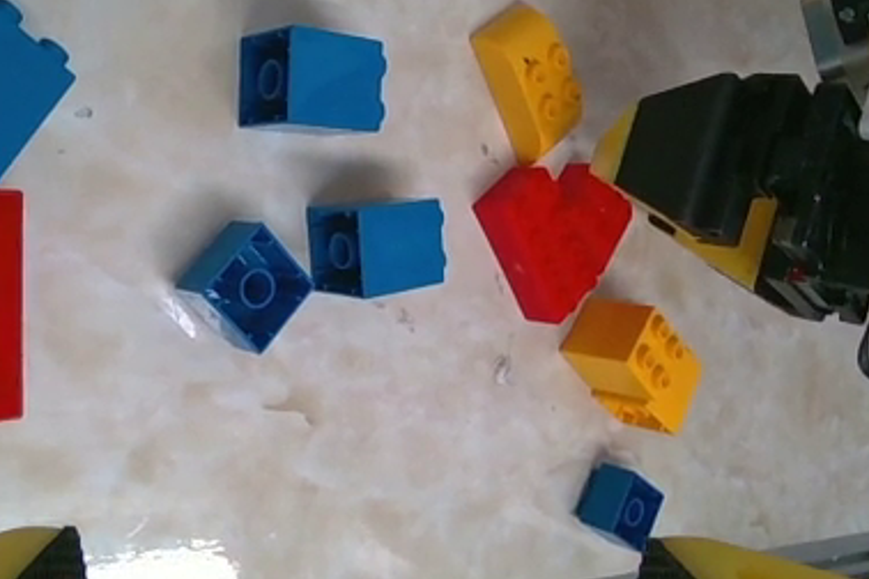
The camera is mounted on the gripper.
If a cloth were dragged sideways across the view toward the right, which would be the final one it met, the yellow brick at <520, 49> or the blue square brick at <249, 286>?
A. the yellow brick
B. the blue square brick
A
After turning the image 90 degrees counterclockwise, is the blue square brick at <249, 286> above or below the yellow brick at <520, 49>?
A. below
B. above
A
